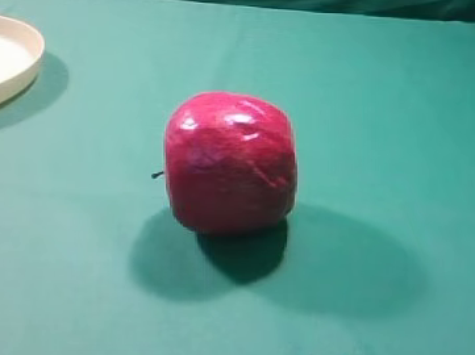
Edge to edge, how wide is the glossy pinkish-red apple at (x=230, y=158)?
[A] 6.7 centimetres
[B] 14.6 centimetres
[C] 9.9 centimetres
A
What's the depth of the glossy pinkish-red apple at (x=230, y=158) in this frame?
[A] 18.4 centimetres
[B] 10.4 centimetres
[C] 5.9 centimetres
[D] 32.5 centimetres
D
